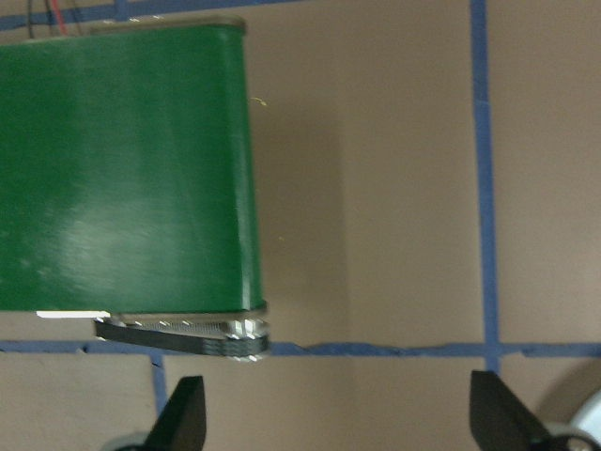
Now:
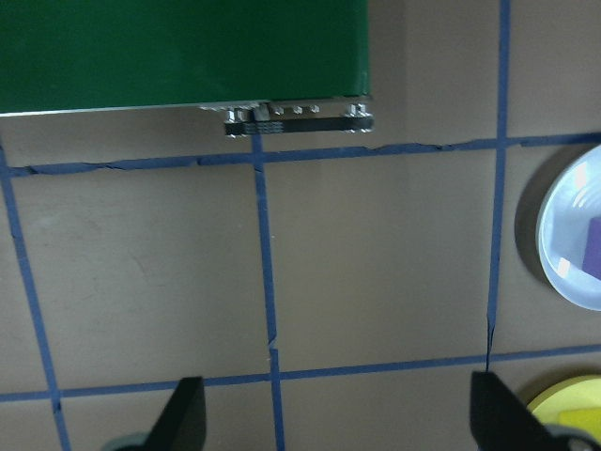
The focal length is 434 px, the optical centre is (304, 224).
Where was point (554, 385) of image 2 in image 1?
out of view
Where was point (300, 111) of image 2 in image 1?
[167, 323]
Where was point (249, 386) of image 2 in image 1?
out of view
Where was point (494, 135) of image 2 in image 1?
[480, 339]
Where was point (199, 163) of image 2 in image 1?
[85, 351]
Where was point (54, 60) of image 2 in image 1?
out of view
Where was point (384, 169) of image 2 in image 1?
[321, 374]
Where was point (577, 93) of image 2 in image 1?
out of view
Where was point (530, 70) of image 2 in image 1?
[530, 252]
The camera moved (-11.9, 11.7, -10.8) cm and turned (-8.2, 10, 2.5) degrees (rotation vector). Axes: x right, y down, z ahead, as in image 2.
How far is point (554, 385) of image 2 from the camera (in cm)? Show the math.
Same point in image 1: out of view, so can't triangulate
Estimated depth ≈ 50.6 cm
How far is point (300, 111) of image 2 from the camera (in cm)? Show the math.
Same point in image 1: (167, 323)
Lens distortion: small
Corrected for the turn = (167, 323) rotated by (8.2, -10, -2.5) degrees = (86, 272)
Disparity in x = 86 − 300 = -214 px
Pixels from centre = 86 − 304 = -218 px
Depth = (focal length × move right − pixels from centre × move ahead) / disparity = (434 × (-11.9) − (-218) × (-10.8)) / (-214) = (-5164.6 − 2354.4) / (-214) = -7519 / (-214) = 35.1 cm
